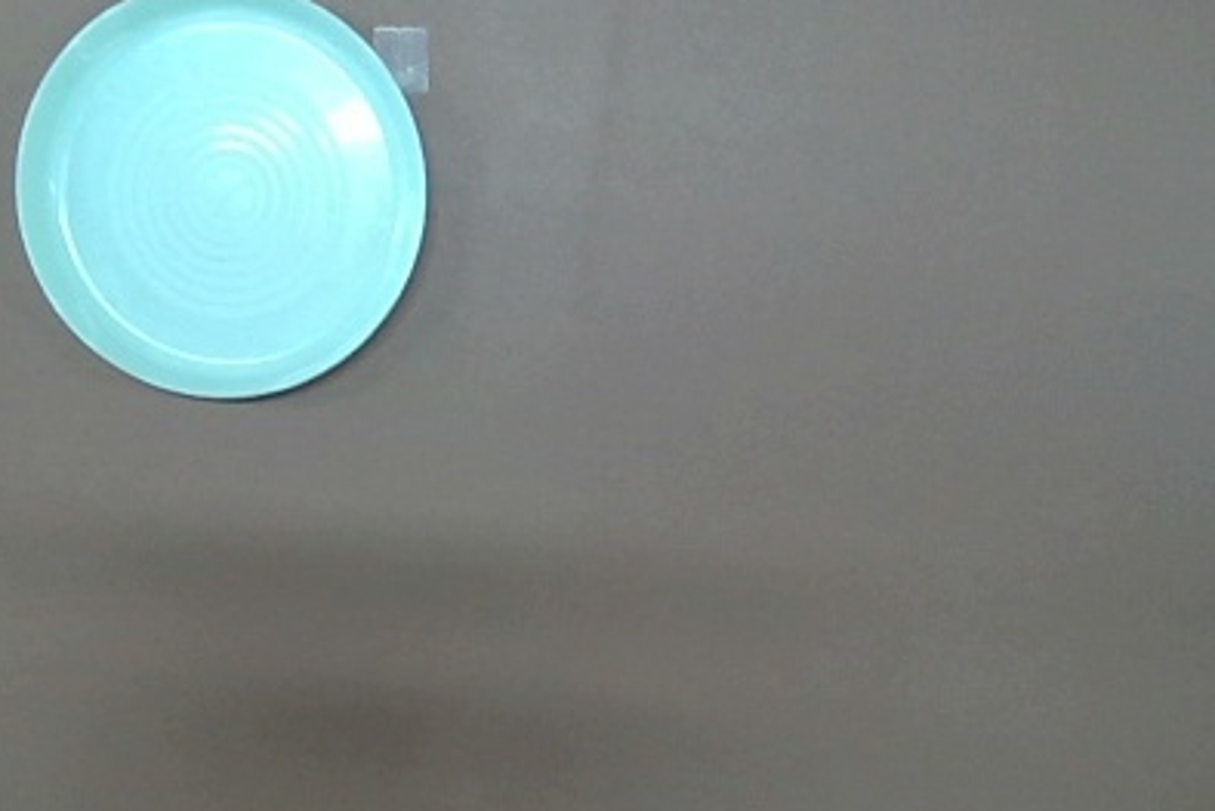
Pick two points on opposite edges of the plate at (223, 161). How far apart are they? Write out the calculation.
Real size ≈ 18.8 cm
Edge pixels: (16, 188), (424, 188)
Size in pixels = 424 - 16 = 408 px
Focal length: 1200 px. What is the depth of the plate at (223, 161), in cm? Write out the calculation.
Depth = focal length × real size / size in pixels = 1200 × 18.8 / 408 = 55.3 cm
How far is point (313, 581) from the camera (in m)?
0.572
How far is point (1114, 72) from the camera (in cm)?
53.3
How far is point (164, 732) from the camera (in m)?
0.583
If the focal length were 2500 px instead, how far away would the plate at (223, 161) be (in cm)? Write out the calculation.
Depth = focal length × real size / size in pixels = 2500 × 18.8 / 408 = 115.2 cm
